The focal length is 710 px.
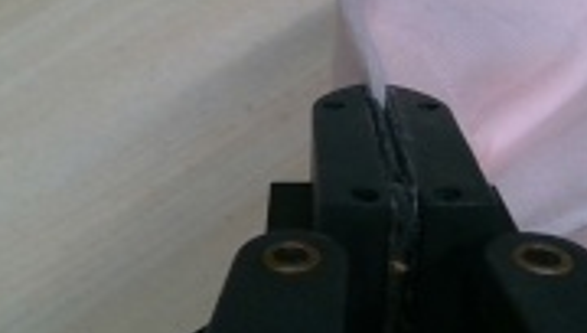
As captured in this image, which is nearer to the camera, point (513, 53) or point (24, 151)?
point (513, 53)

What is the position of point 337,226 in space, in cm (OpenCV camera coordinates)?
(0.5, 0.7, 8.2)

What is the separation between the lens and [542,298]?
0.223 ft

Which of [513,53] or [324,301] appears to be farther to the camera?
[513,53]

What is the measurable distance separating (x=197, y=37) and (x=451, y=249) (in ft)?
0.395

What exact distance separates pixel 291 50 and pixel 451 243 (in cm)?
11.4

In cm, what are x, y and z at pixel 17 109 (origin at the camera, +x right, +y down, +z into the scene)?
(-6.7, -1.4, 17.3)

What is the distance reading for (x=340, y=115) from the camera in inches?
4.08

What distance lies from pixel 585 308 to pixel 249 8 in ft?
0.462

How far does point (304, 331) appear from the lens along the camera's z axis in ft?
0.210

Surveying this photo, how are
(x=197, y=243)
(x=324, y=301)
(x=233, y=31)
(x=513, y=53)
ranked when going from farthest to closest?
1. (x=233, y=31)
2. (x=197, y=243)
3. (x=513, y=53)
4. (x=324, y=301)

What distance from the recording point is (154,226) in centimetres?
16.7

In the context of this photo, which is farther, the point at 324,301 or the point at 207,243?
the point at 207,243

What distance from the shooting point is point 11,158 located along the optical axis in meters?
0.169

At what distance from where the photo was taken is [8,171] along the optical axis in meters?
0.168

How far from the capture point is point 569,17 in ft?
0.425

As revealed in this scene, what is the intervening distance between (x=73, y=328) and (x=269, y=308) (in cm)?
10.3

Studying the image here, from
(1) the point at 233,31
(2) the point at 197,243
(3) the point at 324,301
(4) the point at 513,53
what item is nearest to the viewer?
(3) the point at 324,301

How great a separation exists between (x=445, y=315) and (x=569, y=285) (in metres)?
0.017

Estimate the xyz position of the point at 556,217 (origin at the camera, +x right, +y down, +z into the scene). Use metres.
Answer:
(0.042, 0.008, 0.113)

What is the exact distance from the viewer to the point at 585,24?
5.10 inches

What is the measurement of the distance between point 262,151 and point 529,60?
0.234 feet

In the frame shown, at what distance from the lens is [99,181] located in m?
0.169
